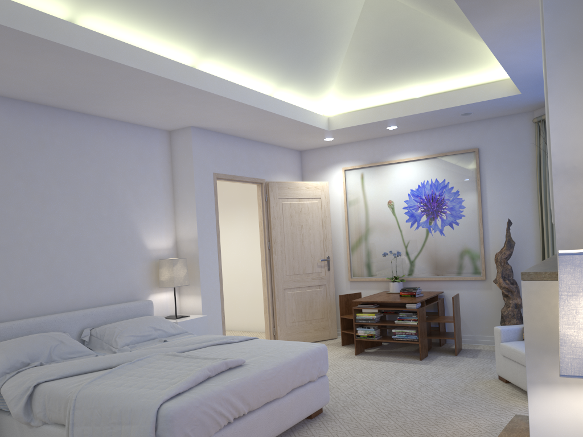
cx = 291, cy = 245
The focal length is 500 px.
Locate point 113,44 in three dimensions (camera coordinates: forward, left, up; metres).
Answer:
(3.23, 1.14, 1.29)

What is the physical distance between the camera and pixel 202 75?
3937 mm

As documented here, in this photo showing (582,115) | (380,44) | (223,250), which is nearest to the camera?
(582,115)

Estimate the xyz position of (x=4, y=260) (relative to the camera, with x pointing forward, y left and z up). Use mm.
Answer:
(3761, 2139, -110)

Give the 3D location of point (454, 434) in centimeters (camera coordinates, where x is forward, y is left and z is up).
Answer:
(319, -103, -119)

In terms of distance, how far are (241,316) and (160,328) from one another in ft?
10.5

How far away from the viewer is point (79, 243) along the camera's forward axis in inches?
169

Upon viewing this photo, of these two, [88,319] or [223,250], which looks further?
[223,250]

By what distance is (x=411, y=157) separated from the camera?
598cm

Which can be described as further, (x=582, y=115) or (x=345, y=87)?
(x=345, y=87)

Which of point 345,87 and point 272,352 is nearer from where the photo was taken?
point 272,352

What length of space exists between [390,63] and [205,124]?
6.30 ft

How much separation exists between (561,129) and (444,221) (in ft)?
14.2

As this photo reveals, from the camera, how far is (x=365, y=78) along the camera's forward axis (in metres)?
5.19

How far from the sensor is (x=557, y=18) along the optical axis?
1.59 m

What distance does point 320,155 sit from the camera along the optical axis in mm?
6675

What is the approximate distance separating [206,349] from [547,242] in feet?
11.8

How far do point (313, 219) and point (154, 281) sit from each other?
2.26m

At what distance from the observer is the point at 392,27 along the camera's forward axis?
4.57 meters

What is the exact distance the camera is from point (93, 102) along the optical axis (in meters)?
4.08

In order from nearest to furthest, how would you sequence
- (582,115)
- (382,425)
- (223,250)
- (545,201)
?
(582,115)
(382,425)
(545,201)
(223,250)

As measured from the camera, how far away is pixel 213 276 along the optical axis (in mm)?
5252

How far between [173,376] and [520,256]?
4070 millimetres
